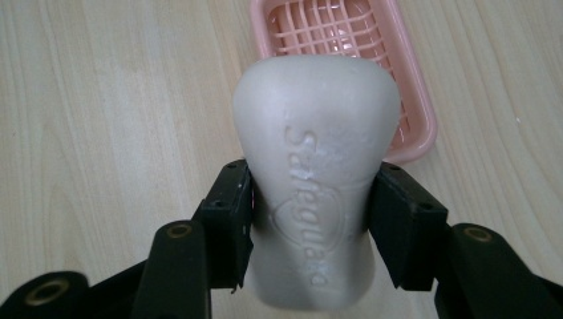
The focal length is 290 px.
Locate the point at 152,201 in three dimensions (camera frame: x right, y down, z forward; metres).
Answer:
(-0.080, 0.026, 0.179)

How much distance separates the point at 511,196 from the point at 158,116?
236 mm

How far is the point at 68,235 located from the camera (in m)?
0.175

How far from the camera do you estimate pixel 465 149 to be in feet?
0.625

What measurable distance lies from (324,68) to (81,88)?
18.0 centimetres

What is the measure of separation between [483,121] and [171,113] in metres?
0.208

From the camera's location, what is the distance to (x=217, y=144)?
0.185m

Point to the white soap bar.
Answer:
[318,180]

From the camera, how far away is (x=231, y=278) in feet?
0.238

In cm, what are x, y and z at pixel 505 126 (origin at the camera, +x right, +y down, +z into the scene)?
(15.2, -2.2, 19.4)

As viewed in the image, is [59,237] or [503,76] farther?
[503,76]

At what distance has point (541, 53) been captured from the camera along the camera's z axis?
0.662ft

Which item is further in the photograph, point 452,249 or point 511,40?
point 511,40

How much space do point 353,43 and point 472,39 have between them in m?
0.090

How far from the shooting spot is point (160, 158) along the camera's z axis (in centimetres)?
18.3

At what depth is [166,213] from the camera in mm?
178

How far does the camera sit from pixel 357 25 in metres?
0.182
